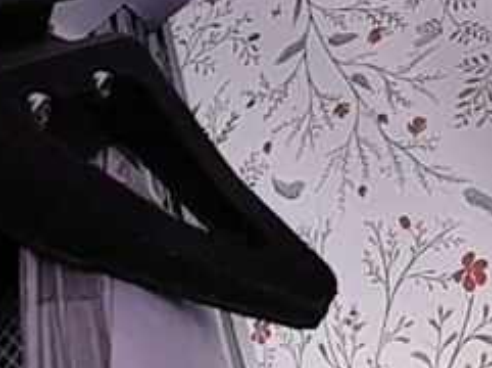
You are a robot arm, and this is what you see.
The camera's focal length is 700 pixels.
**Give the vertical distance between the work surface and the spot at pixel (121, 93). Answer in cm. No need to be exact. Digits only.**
24

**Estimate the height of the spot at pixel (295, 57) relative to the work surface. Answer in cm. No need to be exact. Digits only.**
0

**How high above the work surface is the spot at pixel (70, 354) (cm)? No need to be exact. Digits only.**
25

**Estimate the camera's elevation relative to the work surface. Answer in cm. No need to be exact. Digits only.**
32

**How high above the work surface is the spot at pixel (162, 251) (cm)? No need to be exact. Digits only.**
24

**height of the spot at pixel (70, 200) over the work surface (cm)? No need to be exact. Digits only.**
26

